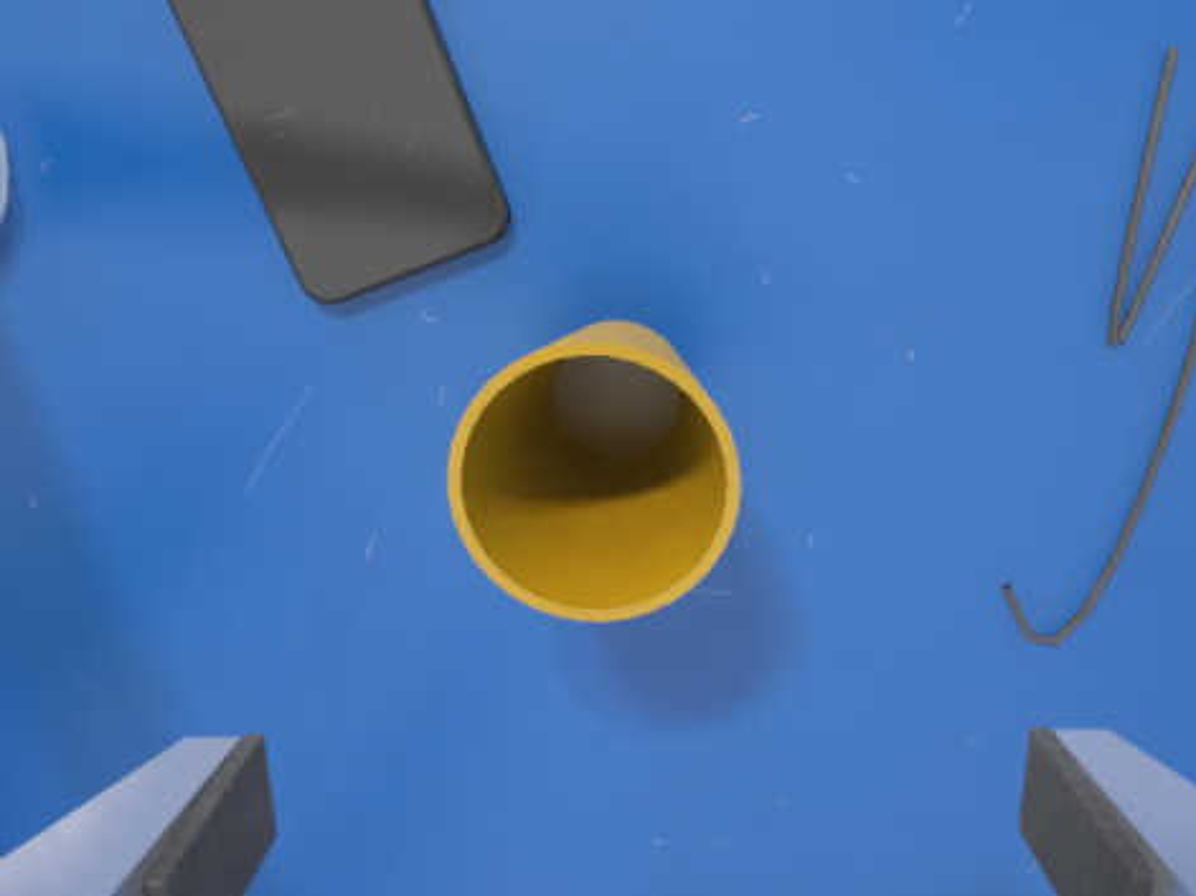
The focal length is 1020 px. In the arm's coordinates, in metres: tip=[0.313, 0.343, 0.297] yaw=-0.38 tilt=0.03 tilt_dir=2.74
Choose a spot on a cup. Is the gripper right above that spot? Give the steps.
Cup: at (595, 475)
Spot straight below the gripper: (662, 405)
Error right in the image ≈ -0.020 m
Error up in the image ≈ -0.018 m
Image right, in the arm's axes = (cos(yaw), sin(yaw)) = (cos(-0.38), sin(-0.38)) = (0.929, -0.371)
Image up, in the arm's axes = (-sin(yaw), cos(yaw)) = (0.371, 0.929)
Move = error right * image right + error up * image up = -0.020 * (0.929, -0.371) + (-0.018) * (0.371, 0.929) = (-0.025, -0.009) m
Goal = tip + move = (0.313, 0.343) + (-0.025, -0.009) = (0.288, 0.334) m
Distance to move = sqrt((-0.025)^2 + (-0.009)^2) = 0.027 m
Lined up (within 0.02 m)? 0.027 >= 0.02, so no
